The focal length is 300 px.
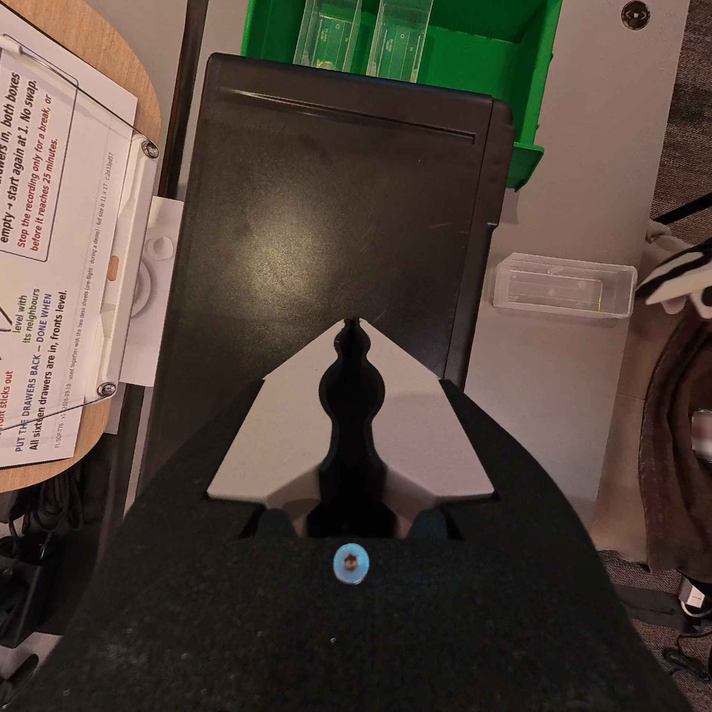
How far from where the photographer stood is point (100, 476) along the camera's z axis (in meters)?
0.36

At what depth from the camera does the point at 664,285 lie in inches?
12.81

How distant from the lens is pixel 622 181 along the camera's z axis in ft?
1.21

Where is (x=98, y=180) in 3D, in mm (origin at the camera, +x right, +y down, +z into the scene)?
(-189, -129, 219)

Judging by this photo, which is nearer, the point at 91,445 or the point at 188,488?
the point at 188,488

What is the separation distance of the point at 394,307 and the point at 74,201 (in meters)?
0.24

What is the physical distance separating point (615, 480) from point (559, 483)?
0.14m

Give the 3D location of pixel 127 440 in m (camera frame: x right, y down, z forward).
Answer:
(-0.279, 0.103, 0.365)

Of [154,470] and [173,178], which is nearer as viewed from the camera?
[154,470]

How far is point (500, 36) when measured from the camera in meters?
0.36

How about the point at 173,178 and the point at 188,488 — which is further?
the point at 173,178

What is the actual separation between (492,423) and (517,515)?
0.03 metres

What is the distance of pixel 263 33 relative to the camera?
0.917 ft

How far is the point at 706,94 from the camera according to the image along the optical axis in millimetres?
1004

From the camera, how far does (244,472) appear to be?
68 millimetres

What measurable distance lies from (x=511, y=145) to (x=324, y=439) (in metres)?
0.17

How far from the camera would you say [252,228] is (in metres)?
0.15
